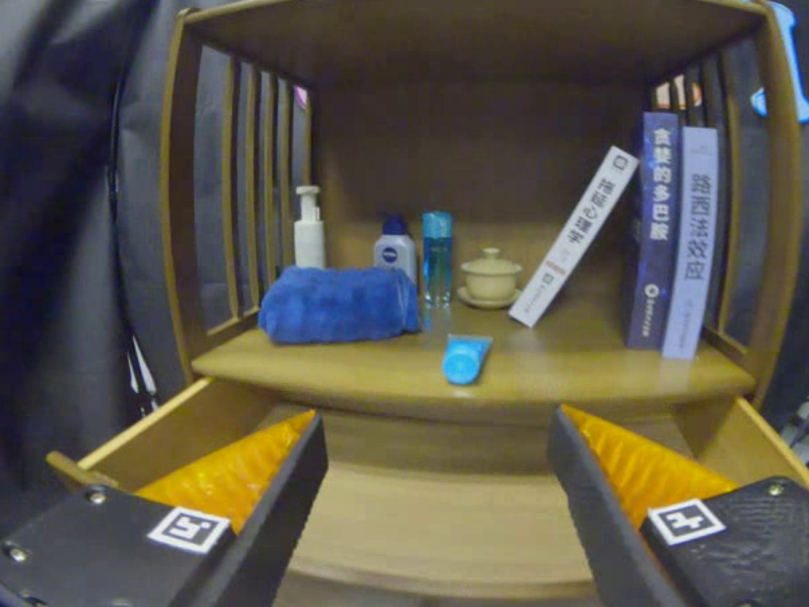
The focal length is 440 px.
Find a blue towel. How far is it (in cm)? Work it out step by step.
Position in the image: (325, 305)
Endpoints: (262, 304), (416, 304)
Size in the image = 416 - 262 = 154 px
Physical size ≈ 16.1 cm
Depth = focal length * physical size / size in the image = 440 * 16.1 / 154 = 46.0 cm
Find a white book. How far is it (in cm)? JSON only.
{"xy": [617, 168], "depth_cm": 43.9}
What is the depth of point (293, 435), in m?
0.12
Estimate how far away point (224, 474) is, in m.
0.09
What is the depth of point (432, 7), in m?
0.35
